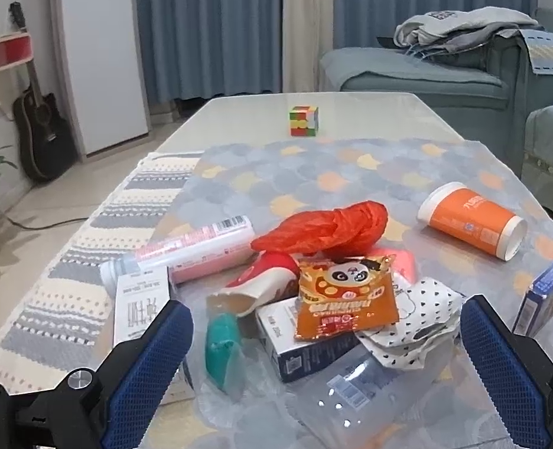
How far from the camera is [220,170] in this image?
634 millimetres

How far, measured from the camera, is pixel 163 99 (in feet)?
7.444

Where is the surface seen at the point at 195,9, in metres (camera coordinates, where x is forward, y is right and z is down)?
(2.001, -0.566, -1.357)

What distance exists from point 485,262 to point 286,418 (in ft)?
0.912

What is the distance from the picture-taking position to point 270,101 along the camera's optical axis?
3.597ft

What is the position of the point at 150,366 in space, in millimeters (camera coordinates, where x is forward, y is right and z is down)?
(87, -34, 37)

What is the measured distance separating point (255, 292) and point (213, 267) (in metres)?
0.107

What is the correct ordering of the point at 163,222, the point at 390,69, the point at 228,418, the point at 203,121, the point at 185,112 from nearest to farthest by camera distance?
the point at 228,418, the point at 163,222, the point at 203,121, the point at 390,69, the point at 185,112

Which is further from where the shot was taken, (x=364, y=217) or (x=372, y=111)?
(x=372, y=111)

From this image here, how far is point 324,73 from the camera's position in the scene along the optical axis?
167.3 centimetres

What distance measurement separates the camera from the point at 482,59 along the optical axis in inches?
51.16

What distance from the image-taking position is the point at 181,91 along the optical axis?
2279mm

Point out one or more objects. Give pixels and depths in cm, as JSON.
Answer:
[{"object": "desk", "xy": [327, 122], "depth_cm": 86.0}]

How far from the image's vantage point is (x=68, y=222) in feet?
4.500

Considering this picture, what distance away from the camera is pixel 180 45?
82.82 inches

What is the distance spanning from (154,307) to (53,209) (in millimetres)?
1521

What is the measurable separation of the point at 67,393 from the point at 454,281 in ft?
1.184

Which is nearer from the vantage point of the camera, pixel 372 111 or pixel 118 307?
pixel 118 307
